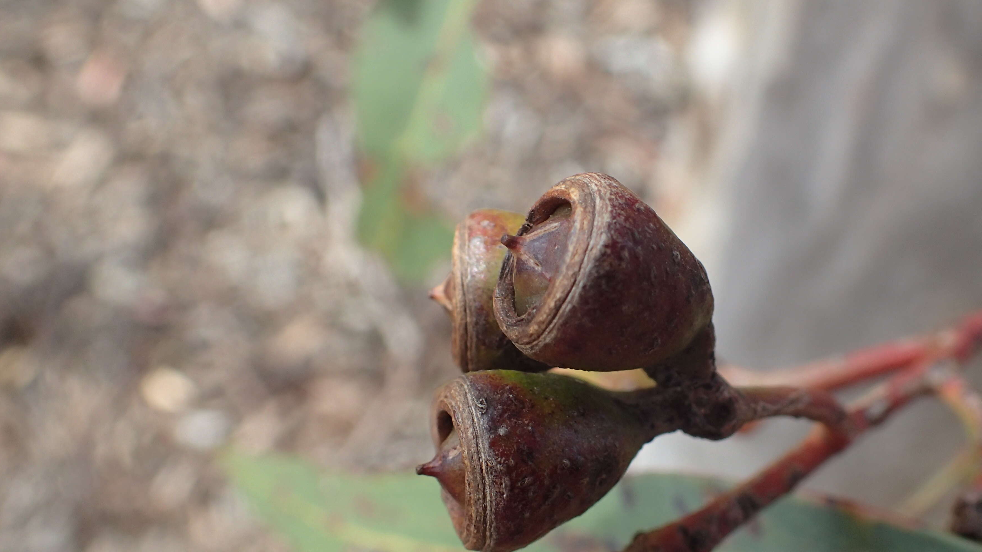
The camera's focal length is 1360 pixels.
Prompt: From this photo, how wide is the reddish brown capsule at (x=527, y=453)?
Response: 0.5 in

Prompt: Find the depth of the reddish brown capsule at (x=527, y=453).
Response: 2.9 in

